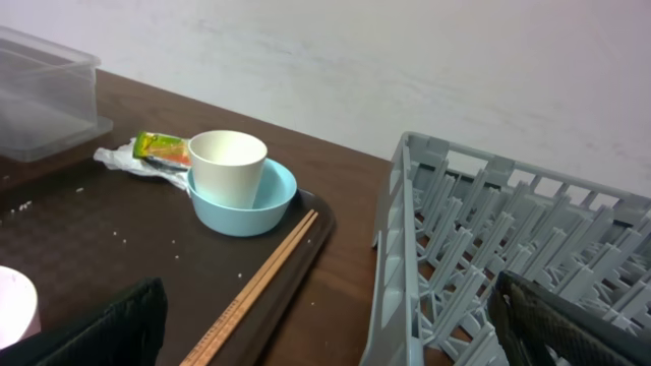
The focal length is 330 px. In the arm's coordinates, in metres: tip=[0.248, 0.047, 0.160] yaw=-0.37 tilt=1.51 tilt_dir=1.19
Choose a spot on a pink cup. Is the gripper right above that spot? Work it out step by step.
Pink cup: at (18, 298)
Where the gripper would land: below the image
Error right in the image ≈ -0.136 m
Error up in the image ≈ 0.046 m
Image right, in the arm's axes = (cos(yaw), sin(yaw)) = (cos(-0.37), sin(-0.37)) = (0.932, -0.362)
Image up, in the arm's axes = (-sin(yaw), cos(yaw)) = (0.362, 0.932)
Move = error right × image right + error up × image up = -0.136 × (0.932, -0.362) + 0.046 × (0.362, 0.932) = (-0.110, 0.092) m
New position = tip + move = (0.248, 0.047) + (-0.110, 0.092) = (0.138, 0.139) m
Length of the move = √((-0.110)² + 0.092²) = 0.143 m
Lined up (within 0.02 m)? 0.143 ≥ 0.02, so no
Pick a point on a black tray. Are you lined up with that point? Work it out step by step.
Black tray: at (62, 247)
Where the gripper would land: below the image
Error right in the image ≈ -0.204 m
Error up in the image ≈ 0.158 m
Image right, in the arm's axes = (cos(yaw), sin(yaw)) = (cos(-0.37), sin(-0.37)) = (0.932, -0.362)
Image up, in the arm's axes = (-sin(yaw), cos(yaw)) = (0.362, 0.932)
Move = error right × image right + error up × image up = -0.204 × (0.932, -0.362) + 0.158 × (0.362, 0.932) = (-0.133, 0.221) m
New position = tip + move = (0.248, 0.047) + (-0.133, 0.221) = (0.115, 0.268) m
Length of the move = √((-0.133)² + 0.221²) = 0.258 m
Lined up (within 0.02 m)? 0.258 ≥ 0.02, so no
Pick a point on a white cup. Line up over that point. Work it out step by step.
White cup: at (227, 151)
Where the gripper would land: below the image
Error right in the image ≈ -0.088 m
Error up in the image ≈ 0.255 m
Image right, in the arm's axes = (cos(yaw), sin(yaw)) = (cos(-0.37), sin(-0.37)) = (0.932, -0.362)
Image up, in the arm's axes = (-sin(yaw), cos(yaw)) = (0.362, 0.932)
Move = error right × image right + error up × image up = -0.088 × (0.932, -0.362) + 0.255 × (0.362, 0.932) = (0.010, 0.270) m
New position = tip + move = (0.248, 0.047) + (0.010, 0.270) = (0.258, 0.317) m
Length of the move = √(0.010² + 0.270²) = 0.270 m
Lined up to begin with (within 0.02 m)? 0.270 ≥ 0.02, so no
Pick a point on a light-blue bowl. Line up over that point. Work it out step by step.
Light-blue bowl: at (231, 222)
Where the gripper would land: below the image
Error right in the image ≈ -0.068 m
Error up in the image ≈ 0.202 m
Image right, in the arm's axes = (cos(yaw), sin(yaw)) = (cos(-0.37), sin(-0.37)) = (0.932, -0.362)
Image up, in the arm's axes = (-sin(yaw), cos(yaw)) = (0.362, 0.932)
Move = error right × image right + error up × image up = -0.068 × (0.932, -0.362) + 0.202 × (0.362, 0.932) = (0.010, 0.213) m
New position = tip + move = (0.248, 0.047) + (0.010, 0.213) = (0.258, 0.260) m
Length of the move = √(0.010² + 0.213²) = 0.213 m
Lined up to begin with (within 0.02 m)? 0.213 ≥ 0.02, so no
